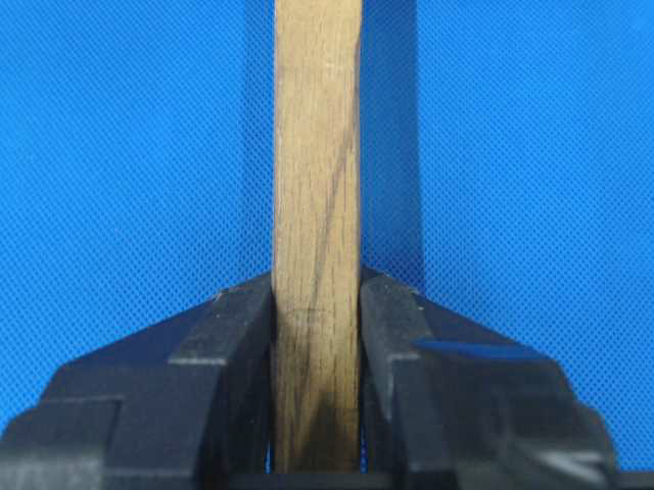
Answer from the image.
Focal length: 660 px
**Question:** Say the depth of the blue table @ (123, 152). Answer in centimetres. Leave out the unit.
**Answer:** 17.0

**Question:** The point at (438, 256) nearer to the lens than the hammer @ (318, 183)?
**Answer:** Nope

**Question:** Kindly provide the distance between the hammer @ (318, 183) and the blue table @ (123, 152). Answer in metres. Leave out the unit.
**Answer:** 0.065

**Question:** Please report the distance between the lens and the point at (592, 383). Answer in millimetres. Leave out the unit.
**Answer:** 156

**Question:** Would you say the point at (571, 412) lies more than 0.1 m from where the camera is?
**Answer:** Nope

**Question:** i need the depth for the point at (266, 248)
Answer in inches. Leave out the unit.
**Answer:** 6.5

